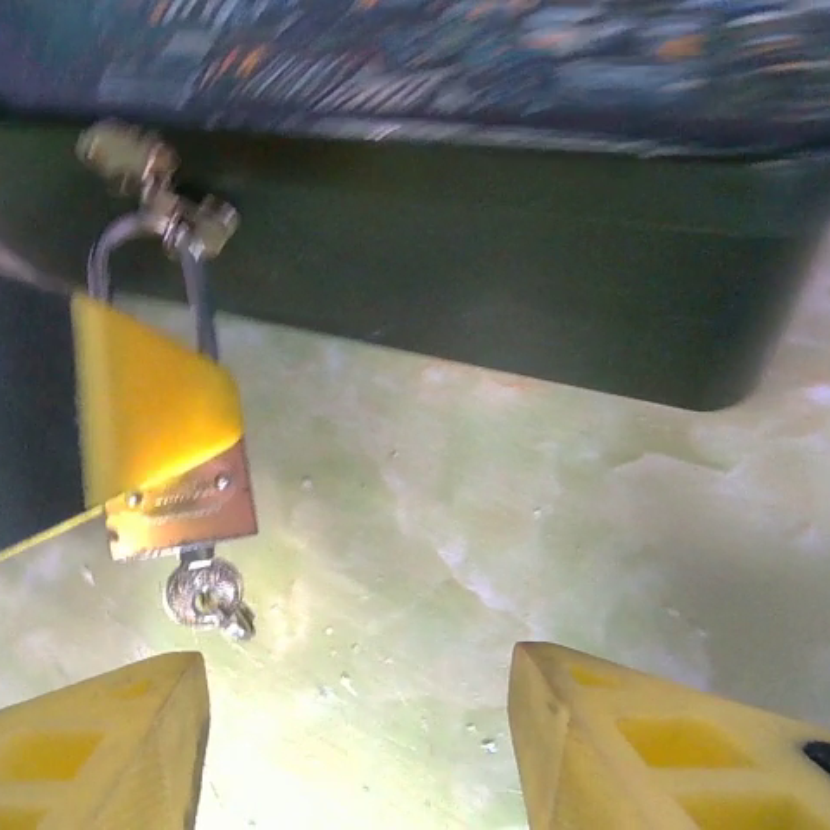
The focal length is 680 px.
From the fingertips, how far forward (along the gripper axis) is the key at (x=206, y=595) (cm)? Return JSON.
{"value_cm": 3.8}
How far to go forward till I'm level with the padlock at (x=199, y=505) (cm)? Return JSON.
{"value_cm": 4.6}
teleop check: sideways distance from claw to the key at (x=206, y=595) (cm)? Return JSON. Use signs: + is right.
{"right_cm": -3.0}
